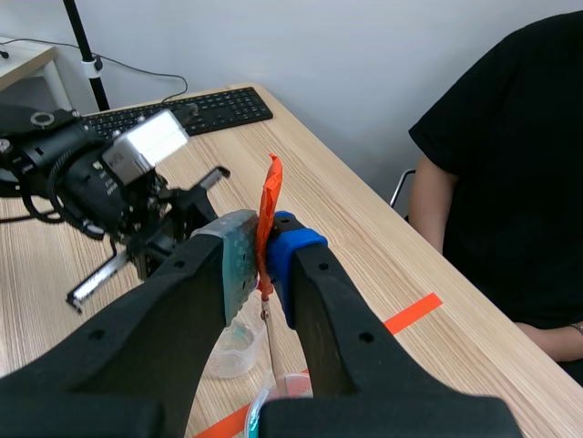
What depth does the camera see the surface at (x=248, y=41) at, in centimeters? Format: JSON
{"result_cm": 81.4}
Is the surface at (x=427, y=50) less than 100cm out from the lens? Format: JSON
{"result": true}
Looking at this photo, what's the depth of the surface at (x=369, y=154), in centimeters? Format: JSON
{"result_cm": 97.1}
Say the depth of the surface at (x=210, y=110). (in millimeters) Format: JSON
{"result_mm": 756}
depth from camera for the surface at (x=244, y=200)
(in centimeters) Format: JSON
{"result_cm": 60.3}
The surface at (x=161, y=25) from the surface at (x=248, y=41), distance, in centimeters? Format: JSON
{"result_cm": 20.6}
